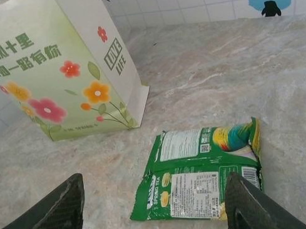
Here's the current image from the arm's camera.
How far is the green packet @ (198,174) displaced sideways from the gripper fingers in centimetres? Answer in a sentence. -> Compared with the fingertips, the green packet @ (198,174) sits off to the side by 5.3 cm right.
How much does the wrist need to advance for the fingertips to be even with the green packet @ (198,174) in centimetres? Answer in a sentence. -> Looking down the gripper's axis, the fingertips are behind the green packet @ (198,174) by 15.1 cm.
